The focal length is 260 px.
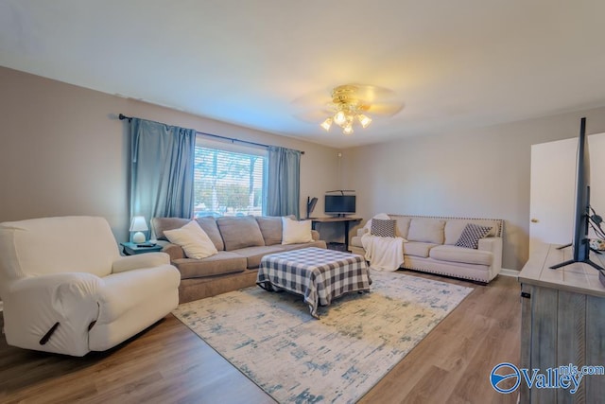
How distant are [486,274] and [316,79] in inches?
130

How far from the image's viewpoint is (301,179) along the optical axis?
17.9ft

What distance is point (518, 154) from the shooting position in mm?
3982

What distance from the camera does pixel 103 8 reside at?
1.73 metres

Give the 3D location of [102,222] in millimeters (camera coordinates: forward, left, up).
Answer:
(2631, 1990, -207)

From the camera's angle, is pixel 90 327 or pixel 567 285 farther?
pixel 90 327

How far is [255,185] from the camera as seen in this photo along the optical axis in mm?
4742

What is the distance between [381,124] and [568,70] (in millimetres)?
2152

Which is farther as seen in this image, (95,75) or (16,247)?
(95,75)

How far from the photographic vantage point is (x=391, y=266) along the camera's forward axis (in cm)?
432

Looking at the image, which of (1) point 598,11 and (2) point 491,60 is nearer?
(1) point 598,11

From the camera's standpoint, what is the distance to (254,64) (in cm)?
241

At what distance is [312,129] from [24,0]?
350 cm

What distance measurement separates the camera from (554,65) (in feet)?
7.71

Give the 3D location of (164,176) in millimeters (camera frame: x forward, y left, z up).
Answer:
(3559, 1851, 344)

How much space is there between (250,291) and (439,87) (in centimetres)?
314

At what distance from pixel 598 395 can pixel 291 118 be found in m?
3.83

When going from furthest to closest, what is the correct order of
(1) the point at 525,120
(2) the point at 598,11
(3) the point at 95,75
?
(1) the point at 525,120, (3) the point at 95,75, (2) the point at 598,11

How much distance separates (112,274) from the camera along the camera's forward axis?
239cm

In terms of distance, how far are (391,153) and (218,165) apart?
135 inches

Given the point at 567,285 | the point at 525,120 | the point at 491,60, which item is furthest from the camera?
the point at 525,120

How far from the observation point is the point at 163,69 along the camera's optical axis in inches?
100

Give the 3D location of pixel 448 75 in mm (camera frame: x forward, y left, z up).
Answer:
(2539, -1403, 1217)
